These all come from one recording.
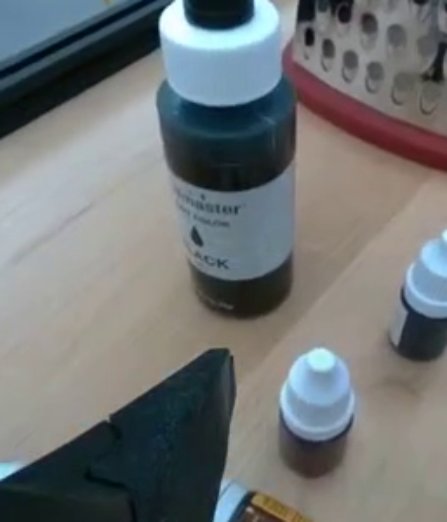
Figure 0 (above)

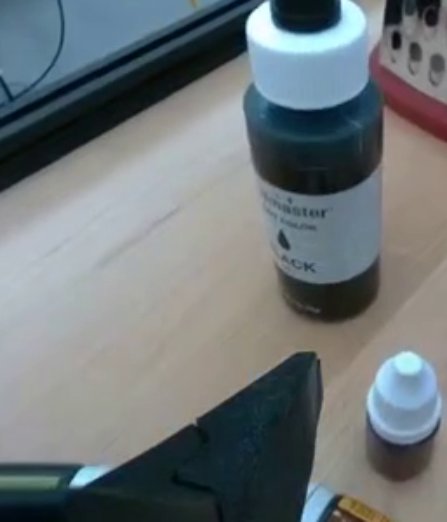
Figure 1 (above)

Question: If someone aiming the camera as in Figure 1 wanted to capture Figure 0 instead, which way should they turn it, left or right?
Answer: Right.

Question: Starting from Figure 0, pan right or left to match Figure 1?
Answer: Left.

